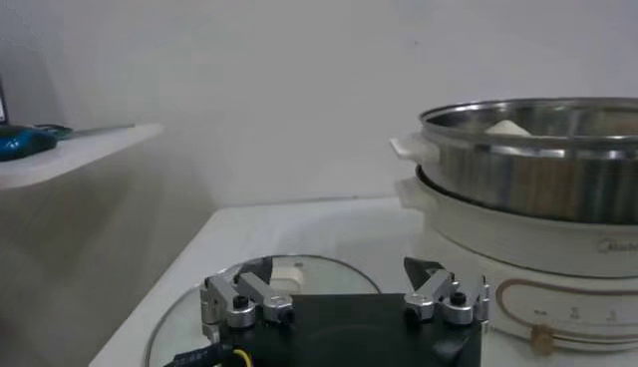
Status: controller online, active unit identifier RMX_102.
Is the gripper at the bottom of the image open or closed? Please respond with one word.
Open

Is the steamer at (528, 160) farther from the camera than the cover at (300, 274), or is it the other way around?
cover

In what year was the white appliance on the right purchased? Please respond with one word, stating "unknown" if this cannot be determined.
Unknown

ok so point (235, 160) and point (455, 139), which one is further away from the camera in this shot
point (235, 160)

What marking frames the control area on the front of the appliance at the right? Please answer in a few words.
A rounded brown outline

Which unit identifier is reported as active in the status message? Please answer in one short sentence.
The active unit identifier is RMX_102.

